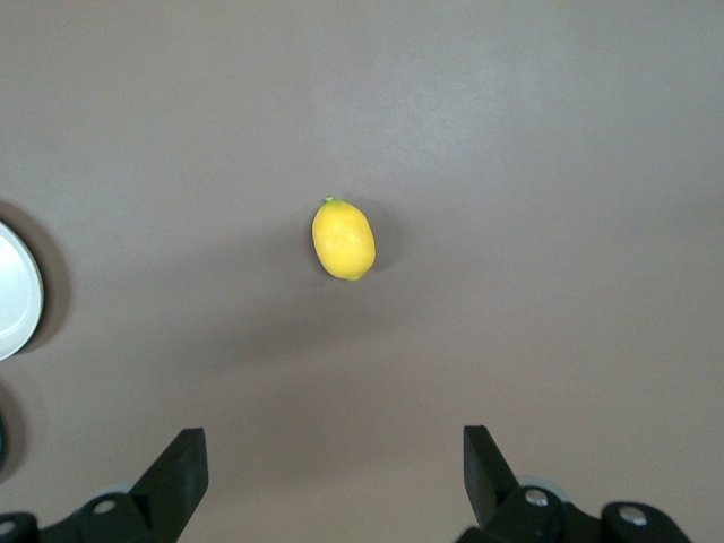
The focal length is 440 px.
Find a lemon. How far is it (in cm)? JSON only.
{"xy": [342, 239], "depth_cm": 44.1}
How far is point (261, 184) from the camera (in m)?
0.493
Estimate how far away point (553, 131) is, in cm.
47.1
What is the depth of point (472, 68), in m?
0.459
